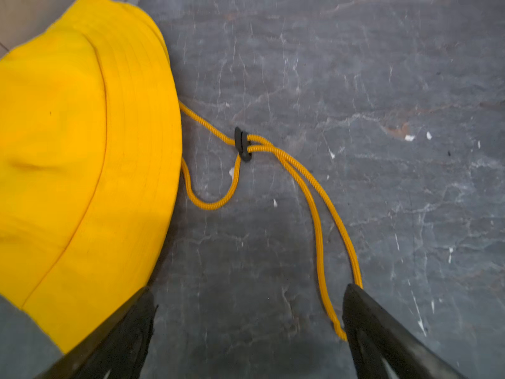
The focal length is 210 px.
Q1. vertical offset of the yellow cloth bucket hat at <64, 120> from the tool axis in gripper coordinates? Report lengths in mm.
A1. 58 millimetres up.

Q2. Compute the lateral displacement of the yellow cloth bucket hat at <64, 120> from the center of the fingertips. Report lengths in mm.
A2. 123 millimetres to the left.

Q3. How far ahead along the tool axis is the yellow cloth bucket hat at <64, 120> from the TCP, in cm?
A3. 8.1 centimetres.

